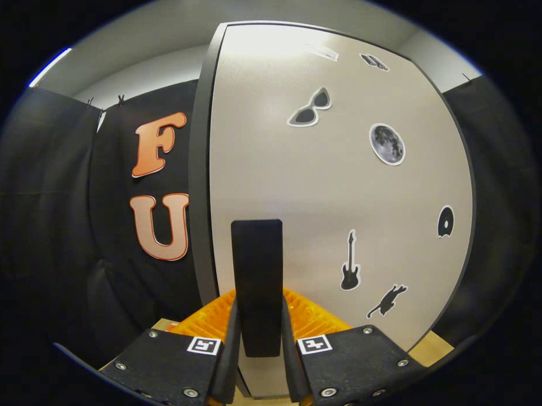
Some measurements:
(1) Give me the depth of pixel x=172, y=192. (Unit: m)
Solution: Looks like 0.689 m.
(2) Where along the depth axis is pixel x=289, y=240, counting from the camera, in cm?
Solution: Estimated at 15.2 cm.
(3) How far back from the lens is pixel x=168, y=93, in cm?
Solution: Its depth is about 74.4 cm.
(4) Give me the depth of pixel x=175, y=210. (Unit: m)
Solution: Maybe 0.679 m.
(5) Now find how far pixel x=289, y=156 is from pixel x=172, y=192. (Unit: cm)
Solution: Straight line: 67.2 cm.
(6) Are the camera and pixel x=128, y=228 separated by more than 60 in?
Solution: no
